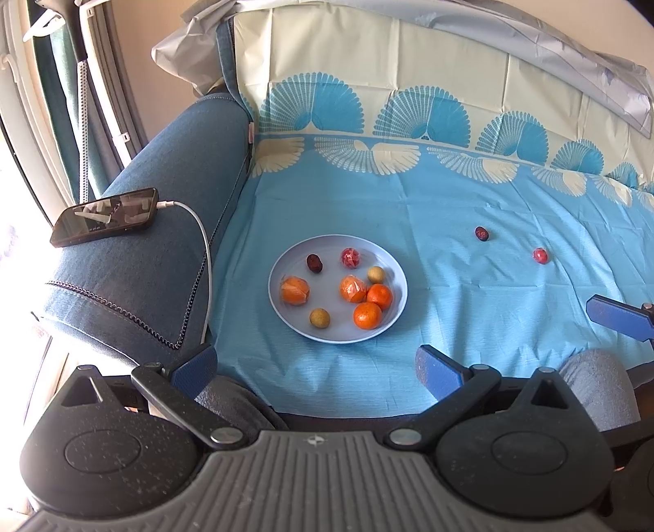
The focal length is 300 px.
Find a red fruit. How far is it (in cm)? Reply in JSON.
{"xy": [541, 257], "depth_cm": 46.7}
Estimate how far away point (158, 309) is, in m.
0.311
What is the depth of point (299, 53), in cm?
59.4
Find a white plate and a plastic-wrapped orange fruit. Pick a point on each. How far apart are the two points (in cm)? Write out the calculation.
White plate: pixel (328, 246), depth ~ 49.6 cm
Plastic-wrapped orange fruit: pixel (352, 289), depth ~ 41.7 cm
Offset in the image plane ~ 7.3 cm
Depth offset = 49.6 - 41.7 = 7.9 cm
Straight-line distance = sqrt(offset in the image plane**2 + depth offset**2) = sqrt(7.3**2 + 7.9**2) = 10.8 cm
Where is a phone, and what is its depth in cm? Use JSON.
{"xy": [130, 211], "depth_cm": 32.6}
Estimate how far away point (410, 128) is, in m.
0.711
